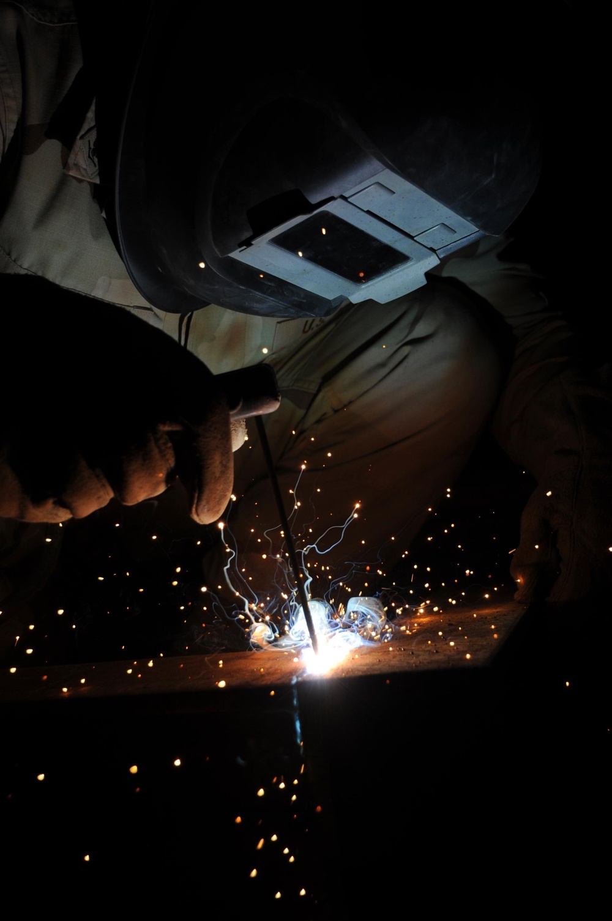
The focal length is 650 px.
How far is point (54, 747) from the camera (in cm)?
39.9
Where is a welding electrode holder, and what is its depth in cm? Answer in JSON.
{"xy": [250, 391], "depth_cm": 41.2}
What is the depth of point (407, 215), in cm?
48.0
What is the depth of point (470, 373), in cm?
72.6
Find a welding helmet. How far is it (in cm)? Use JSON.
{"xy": [309, 163], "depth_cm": 45.5}
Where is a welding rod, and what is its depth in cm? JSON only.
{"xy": [287, 531], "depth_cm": 52.7}
